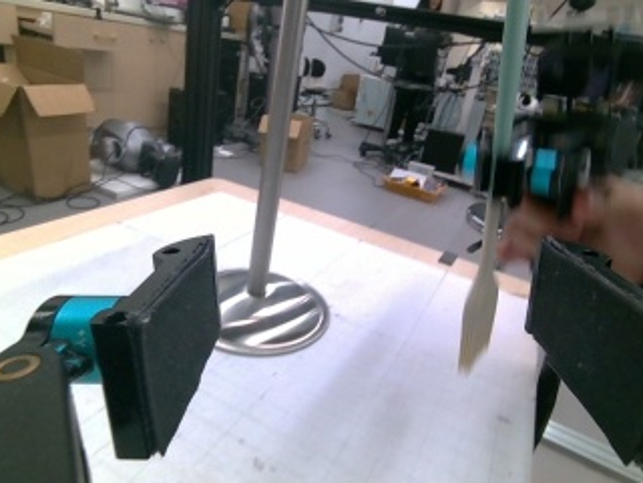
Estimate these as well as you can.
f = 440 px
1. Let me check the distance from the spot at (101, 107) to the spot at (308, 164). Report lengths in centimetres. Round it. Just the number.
143
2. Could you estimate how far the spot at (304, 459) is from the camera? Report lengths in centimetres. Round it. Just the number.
28
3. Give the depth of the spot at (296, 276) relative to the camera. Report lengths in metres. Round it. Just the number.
0.50
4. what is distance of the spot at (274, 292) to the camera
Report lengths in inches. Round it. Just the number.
17
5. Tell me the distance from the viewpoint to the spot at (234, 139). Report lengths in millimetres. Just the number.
3550
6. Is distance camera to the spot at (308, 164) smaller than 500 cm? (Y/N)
Y
